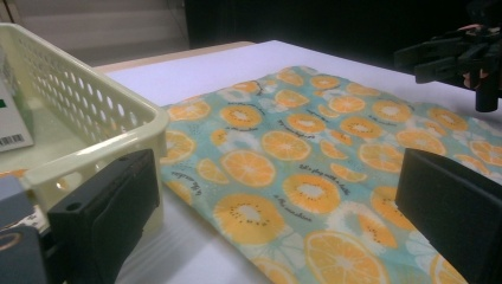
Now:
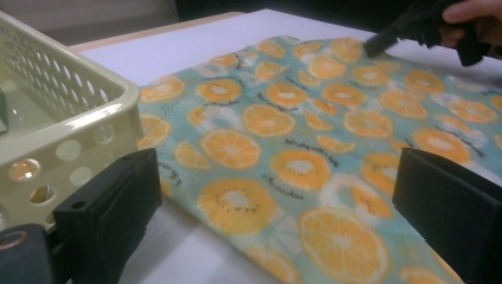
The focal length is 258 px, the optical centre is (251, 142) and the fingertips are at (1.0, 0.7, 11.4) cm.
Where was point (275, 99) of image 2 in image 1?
[294, 125]
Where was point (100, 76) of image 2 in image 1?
[131, 101]
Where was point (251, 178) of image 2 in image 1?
[264, 196]
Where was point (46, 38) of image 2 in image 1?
[78, 61]
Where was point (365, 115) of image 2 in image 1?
[380, 149]
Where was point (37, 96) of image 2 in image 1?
[63, 114]
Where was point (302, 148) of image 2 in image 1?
[315, 174]
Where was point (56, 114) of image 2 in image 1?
[79, 131]
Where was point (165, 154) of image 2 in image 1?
[188, 168]
